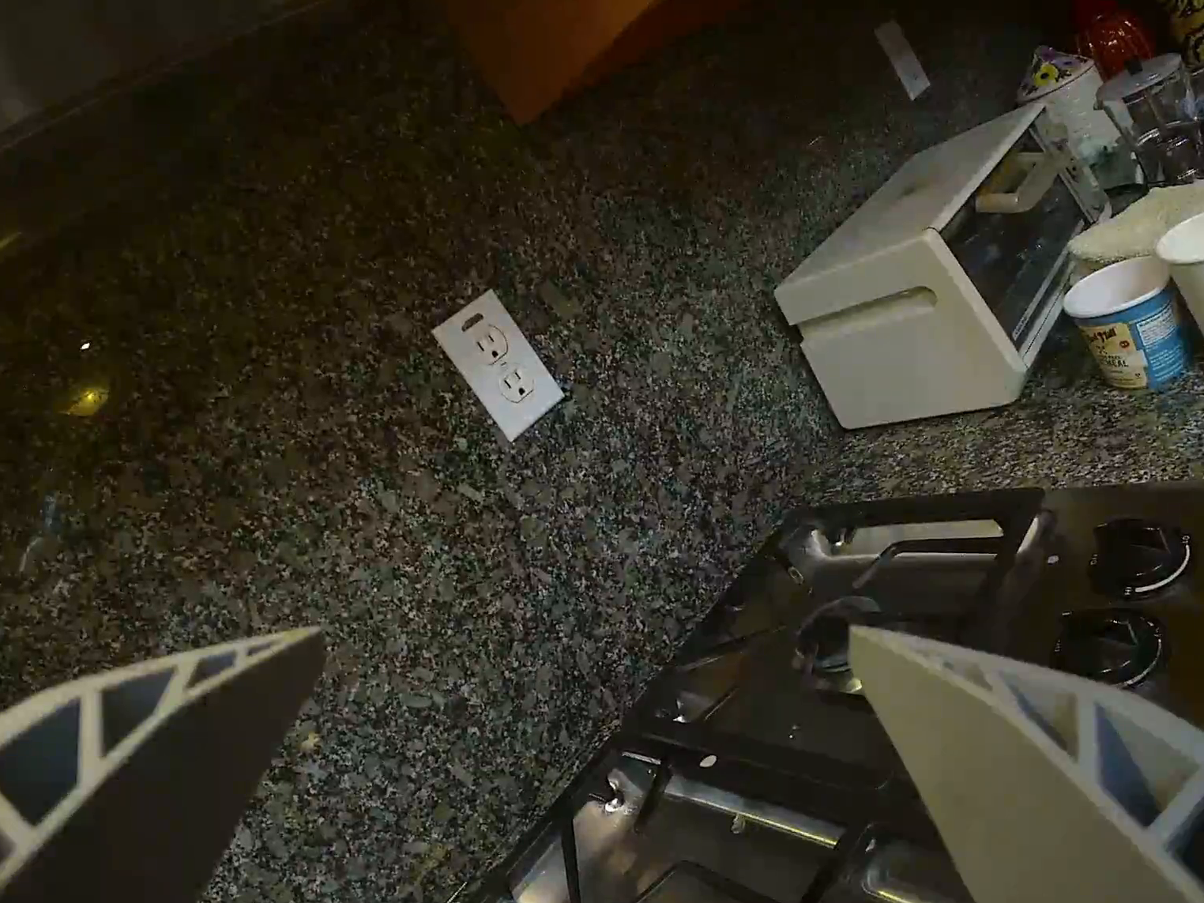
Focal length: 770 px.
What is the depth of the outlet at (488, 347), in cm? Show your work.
True size ≈ 11.1 cm
Edge pixels: (460, 309), (538, 417)
Apparent size = sqrt((538 - 460)^2 + (417 - 309)^2) = 133 px
Distance from the camera = focal length * true size / apparent size = 770 * 11.1 / 133 = 64.3 cm
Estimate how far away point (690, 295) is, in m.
0.769
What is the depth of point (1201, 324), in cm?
53.9
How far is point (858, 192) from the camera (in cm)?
93.9
